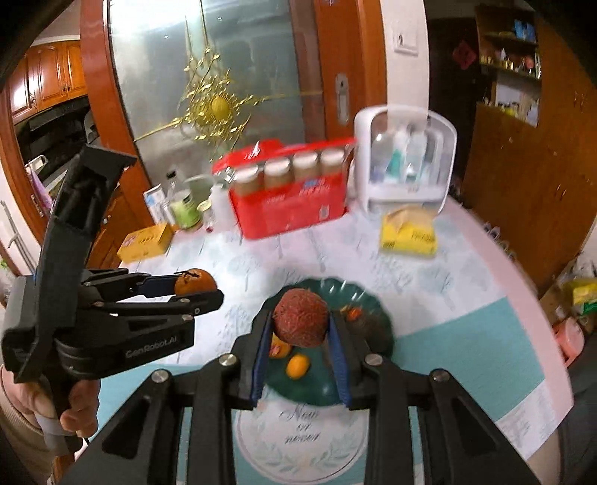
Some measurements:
Looking at this photo, what's the depth of the reddish rough-skinned fruit near (302, 318)? A rough figure will do.

0.11m

Depth reading at pixel (487, 248)? A rough figure will do.

0.47m

Is pixel (288, 382) less than 0.2m from the camera?

no

Which is nearer in depth, pixel (294, 294) or pixel (437, 383)?

pixel (437, 383)

